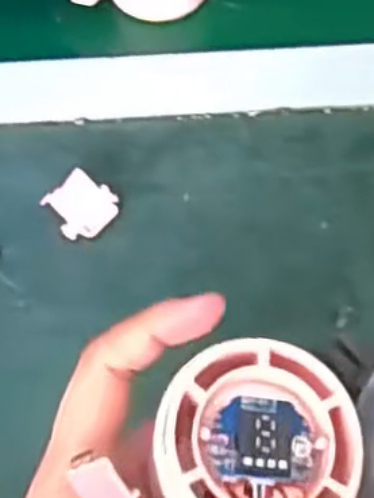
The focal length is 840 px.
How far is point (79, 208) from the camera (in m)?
0.39
